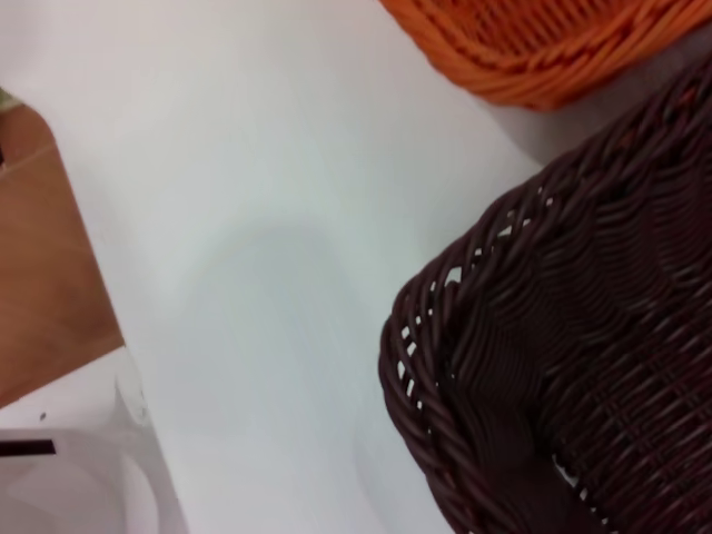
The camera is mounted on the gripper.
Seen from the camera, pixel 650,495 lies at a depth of 23.8 cm.
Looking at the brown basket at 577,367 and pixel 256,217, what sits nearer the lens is the brown basket at 577,367.
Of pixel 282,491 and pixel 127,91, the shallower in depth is pixel 282,491.
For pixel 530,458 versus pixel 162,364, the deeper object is pixel 162,364.
